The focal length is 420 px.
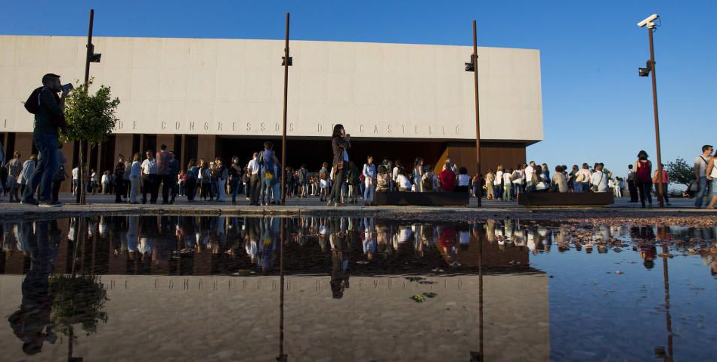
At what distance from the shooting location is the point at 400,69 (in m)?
30.5

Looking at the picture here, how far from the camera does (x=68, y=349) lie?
1.17m

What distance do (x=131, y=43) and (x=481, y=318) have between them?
33484 mm

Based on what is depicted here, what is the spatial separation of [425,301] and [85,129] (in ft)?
40.4

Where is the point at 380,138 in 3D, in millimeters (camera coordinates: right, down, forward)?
(1588, -3077, 30589)

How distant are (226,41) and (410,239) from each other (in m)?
29.2

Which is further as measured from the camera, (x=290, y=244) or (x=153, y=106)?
(x=153, y=106)

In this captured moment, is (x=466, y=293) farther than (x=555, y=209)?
No

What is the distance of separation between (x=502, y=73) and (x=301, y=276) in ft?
105

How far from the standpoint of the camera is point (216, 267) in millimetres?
2516

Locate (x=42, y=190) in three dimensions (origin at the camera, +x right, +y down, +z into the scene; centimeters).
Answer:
(-570, 16, 748)

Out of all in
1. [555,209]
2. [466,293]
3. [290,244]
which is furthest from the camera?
[555,209]

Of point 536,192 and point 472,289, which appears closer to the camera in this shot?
point 472,289

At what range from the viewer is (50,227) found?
192 inches

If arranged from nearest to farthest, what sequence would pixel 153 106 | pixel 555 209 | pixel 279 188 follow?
pixel 555 209 → pixel 279 188 → pixel 153 106

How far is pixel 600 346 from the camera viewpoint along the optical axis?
4.06ft

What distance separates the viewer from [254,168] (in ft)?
38.5

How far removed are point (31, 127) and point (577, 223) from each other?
34.6 m

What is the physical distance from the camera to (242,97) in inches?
1154

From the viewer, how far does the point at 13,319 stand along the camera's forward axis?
1.41 meters

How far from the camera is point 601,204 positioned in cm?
1263

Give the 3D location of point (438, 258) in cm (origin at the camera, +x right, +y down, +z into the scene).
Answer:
(56, 55, 295)

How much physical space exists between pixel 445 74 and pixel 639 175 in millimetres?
19304
